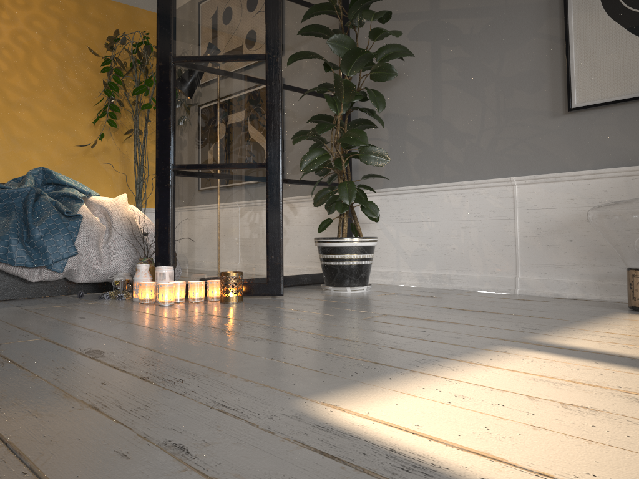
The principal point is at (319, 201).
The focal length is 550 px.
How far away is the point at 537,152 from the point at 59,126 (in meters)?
4.14

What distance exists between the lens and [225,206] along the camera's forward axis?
9.08 feet

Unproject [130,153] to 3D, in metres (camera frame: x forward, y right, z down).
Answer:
(5.45, -1.87, -0.48)

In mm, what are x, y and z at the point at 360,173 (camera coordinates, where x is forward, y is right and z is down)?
(3669, 272, -191)

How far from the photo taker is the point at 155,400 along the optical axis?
1.04 meters

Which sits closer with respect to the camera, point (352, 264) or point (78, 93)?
point (352, 264)

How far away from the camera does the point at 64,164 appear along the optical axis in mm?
5027

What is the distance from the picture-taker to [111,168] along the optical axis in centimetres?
532

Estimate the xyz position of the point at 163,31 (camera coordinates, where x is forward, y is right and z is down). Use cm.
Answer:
(283, -80, -87)

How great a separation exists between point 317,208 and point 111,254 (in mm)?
1262

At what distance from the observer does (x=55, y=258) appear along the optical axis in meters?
2.73

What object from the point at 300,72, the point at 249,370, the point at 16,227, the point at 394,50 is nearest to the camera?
the point at 249,370

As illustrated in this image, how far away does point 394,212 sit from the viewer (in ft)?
11.3

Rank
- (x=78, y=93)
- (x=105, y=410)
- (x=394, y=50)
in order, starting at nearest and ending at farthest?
(x=105, y=410) → (x=394, y=50) → (x=78, y=93)

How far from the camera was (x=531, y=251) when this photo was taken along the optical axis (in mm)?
2779

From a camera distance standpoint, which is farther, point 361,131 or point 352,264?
point 352,264

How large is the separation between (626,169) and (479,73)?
94 cm

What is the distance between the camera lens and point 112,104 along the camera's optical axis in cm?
488

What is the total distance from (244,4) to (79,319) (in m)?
1.72

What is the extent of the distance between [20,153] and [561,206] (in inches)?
171

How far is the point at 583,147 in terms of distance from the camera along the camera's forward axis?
2611 mm

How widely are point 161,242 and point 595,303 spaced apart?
2.03 meters

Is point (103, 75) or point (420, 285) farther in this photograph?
point (103, 75)
